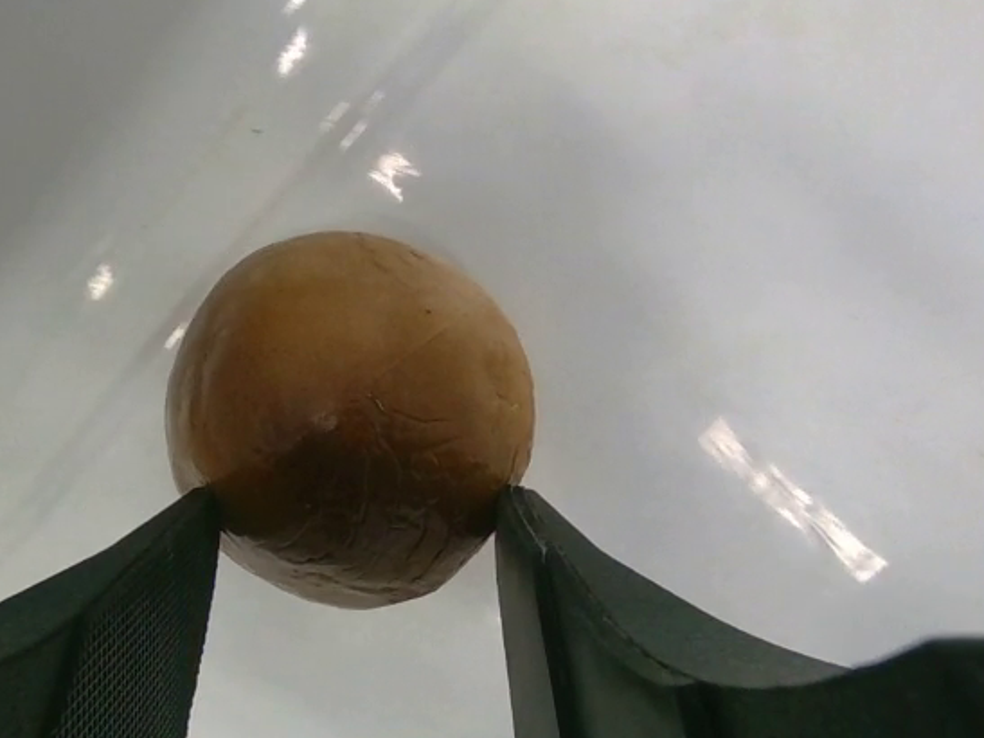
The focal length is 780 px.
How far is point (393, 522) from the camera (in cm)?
13.6
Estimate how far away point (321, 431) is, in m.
0.13
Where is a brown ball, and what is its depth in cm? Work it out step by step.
Pixel: (348, 389)
Edge pixels: (261, 575), (432, 258)
Apparent size = sqrt((432 - 261)**2 + (575 - 258)**2) = 360 px
Real size ~ 6.6 cm
Distance from the camera = focal length * real size / apparent size = 780 * 6.6 / 360 = 14.3 cm
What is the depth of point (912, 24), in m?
0.14
